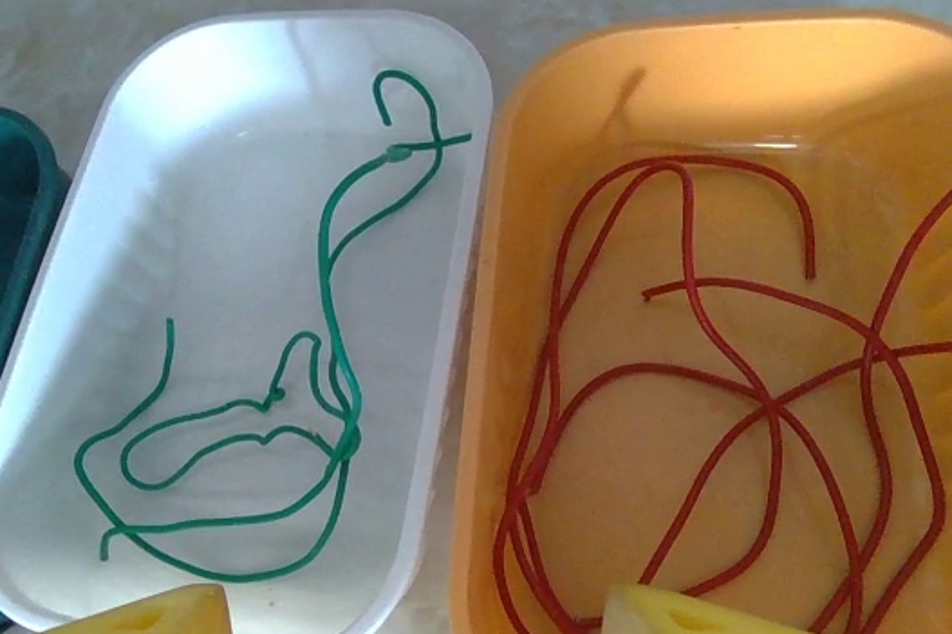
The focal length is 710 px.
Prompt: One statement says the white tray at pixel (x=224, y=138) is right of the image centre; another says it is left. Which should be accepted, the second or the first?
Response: The second

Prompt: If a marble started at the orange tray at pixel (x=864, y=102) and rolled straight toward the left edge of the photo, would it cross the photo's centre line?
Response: Yes

